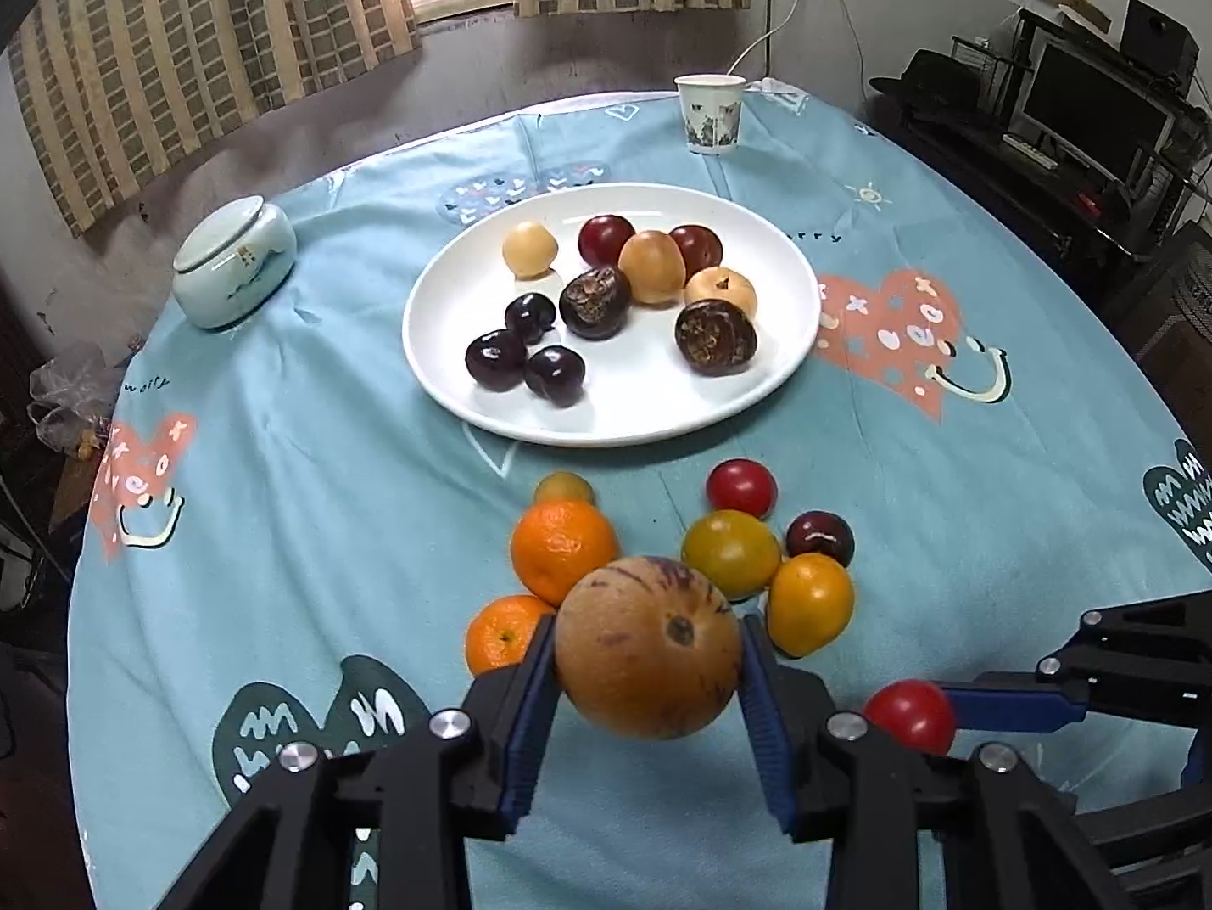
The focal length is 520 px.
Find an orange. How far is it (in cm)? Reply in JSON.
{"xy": [563, 539], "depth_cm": 20.3}
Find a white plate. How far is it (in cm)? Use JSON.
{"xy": [644, 393], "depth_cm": 27.9}
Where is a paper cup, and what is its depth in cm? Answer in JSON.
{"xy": [710, 98], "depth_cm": 39.7}
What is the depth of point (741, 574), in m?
0.206
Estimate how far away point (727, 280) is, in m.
0.285
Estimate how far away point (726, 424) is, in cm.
27.1
